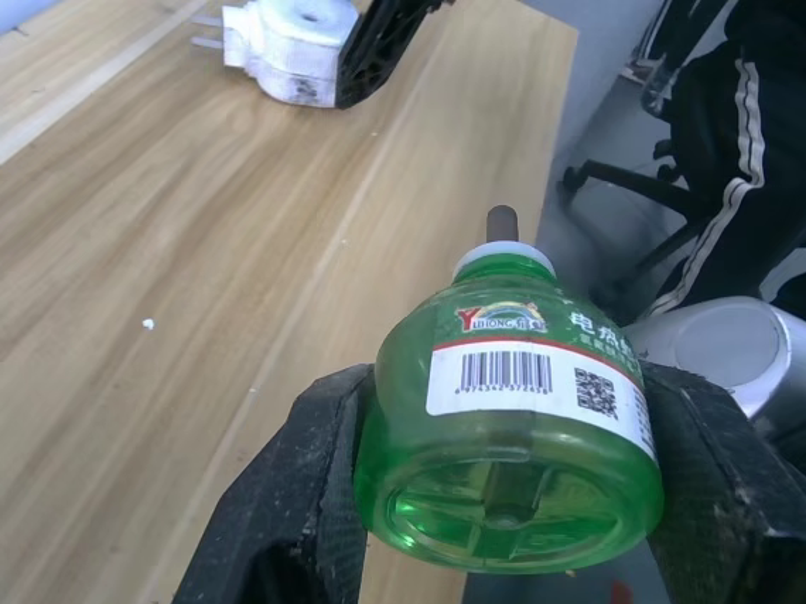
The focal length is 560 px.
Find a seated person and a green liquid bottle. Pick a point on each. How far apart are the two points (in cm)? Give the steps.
Seated person: at (792, 128), depth: about 85.0 cm
Green liquid bottle: at (515, 425), depth: about 6.5 cm
Difference across the image: about 61.0 cm
Depth difference = 85.0 - 6.5 = 78.5 cm
Total distance = sqrt(difference across the image^2 + depth difference^2) = sqrt(61.0^2 + 78.5^2) = 99.4 cm
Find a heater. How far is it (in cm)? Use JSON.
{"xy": [289, 51], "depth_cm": 28.6}
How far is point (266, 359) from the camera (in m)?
0.228
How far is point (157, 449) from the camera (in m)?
0.196
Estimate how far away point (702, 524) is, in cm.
6.7
